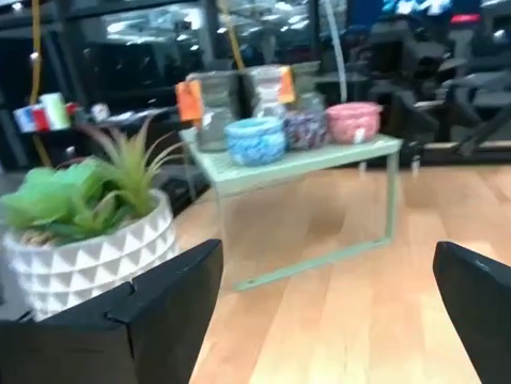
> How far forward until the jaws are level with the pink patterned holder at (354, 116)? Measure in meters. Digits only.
0.301
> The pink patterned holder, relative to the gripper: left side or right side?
right
